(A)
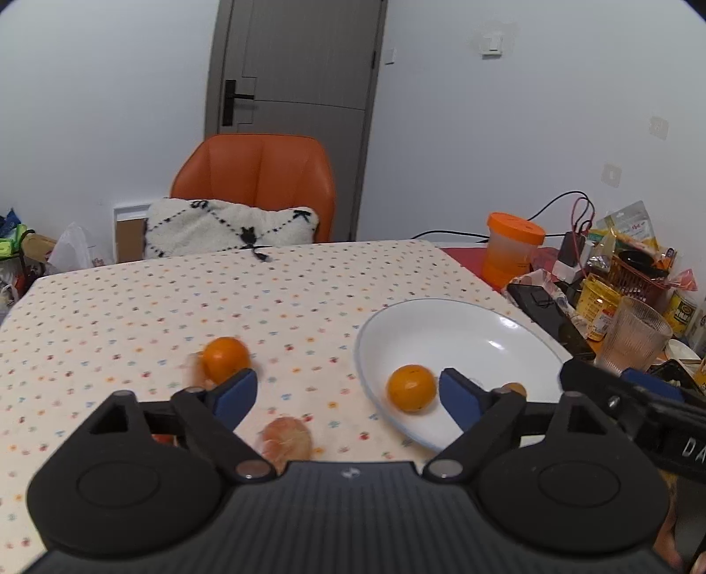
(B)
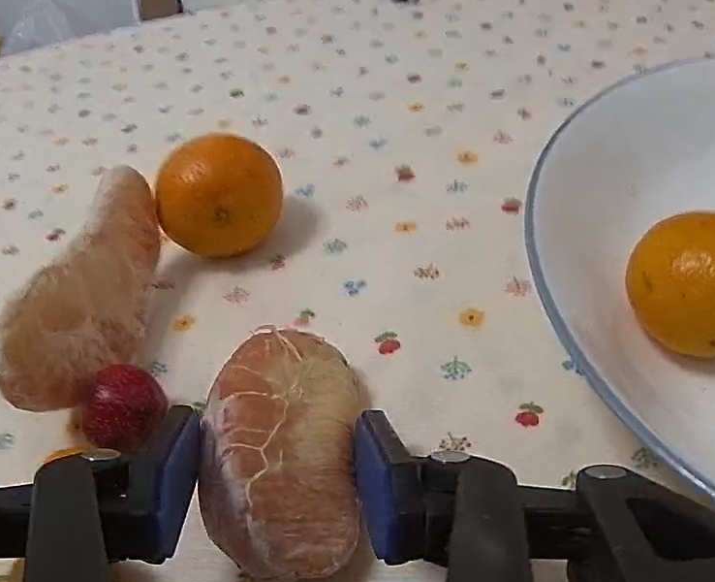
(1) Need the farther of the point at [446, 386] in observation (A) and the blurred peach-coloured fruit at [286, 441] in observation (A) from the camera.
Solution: the blurred peach-coloured fruit at [286, 441] in observation (A)
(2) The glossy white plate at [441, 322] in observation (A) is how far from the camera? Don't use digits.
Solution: thirty-four centimetres
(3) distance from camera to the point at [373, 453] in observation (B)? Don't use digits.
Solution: twelve centimetres
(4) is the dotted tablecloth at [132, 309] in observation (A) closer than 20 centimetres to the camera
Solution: no
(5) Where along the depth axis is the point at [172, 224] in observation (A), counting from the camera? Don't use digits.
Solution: seventy-four centimetres
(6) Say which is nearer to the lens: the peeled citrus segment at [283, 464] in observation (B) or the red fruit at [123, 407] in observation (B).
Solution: the peeled citrus segment
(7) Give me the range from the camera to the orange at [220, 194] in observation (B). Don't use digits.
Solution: twenty-three centimetres
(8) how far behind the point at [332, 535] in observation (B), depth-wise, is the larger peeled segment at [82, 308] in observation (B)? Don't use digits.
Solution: seven centimetres
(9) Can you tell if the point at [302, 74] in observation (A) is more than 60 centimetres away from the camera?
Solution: yes
